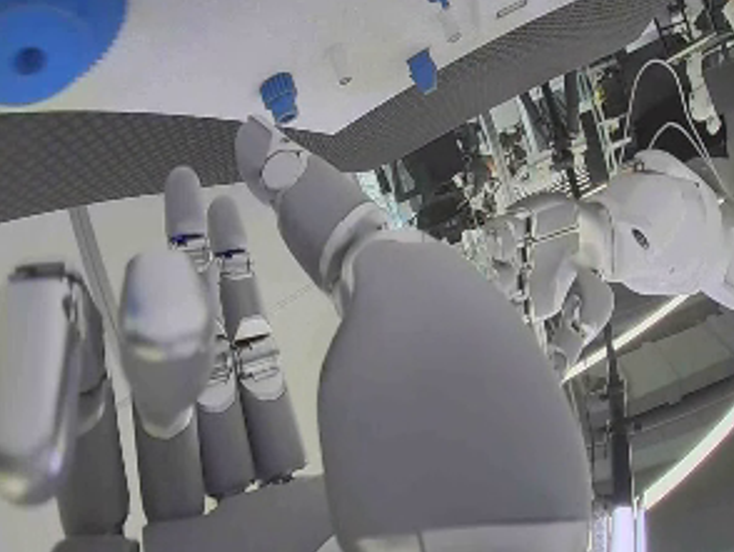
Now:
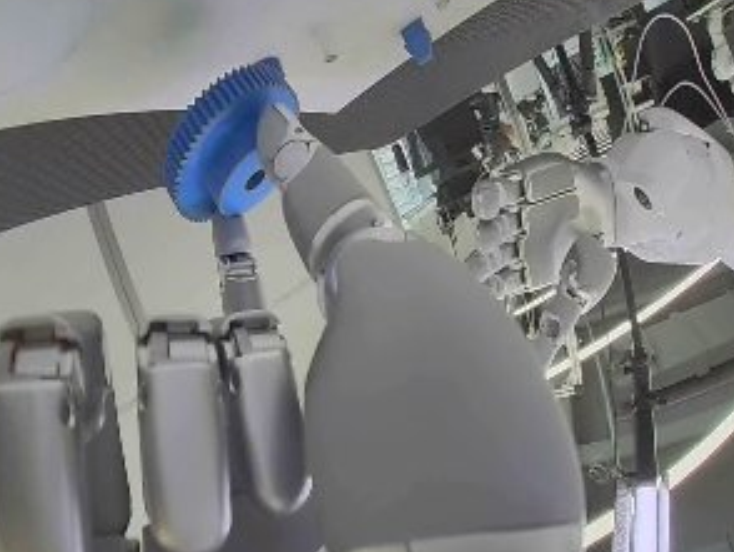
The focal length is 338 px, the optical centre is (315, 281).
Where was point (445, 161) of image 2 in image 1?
[427, 187]
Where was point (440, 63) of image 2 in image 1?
[439, 93]
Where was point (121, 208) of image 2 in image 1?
[105, 215]
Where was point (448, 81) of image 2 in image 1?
[442, 111]
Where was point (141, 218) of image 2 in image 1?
[122, 222]
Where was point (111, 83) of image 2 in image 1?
[125, 80]
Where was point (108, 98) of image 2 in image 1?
[120, 96]
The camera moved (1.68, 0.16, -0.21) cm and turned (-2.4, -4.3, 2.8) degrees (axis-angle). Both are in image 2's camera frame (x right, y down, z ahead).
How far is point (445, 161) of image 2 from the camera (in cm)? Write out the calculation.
In image 1: (427, 187)
Lens distortion: too large to triangulate
Depth: about 152.6 cm
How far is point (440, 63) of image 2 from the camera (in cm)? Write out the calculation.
In image 1: (439, 93)
Lens distortion: too large to triangulate
Depth: about 32.9 cm
